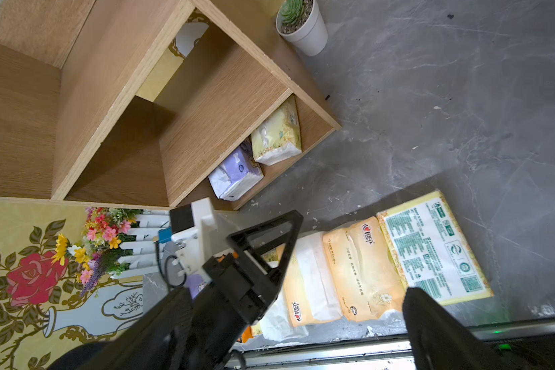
If the photo were rotated a quarter turn counterclockwise, would the yellow tissue pack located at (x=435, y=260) end up nearer the top or bottom?
Answer: Top.
If the gripper closed right now aiming at the yellow tissue pack, on which side of the gripper, from the camera's view, would the yellow tissue pack be left behind, left or right?
Answer: Right.
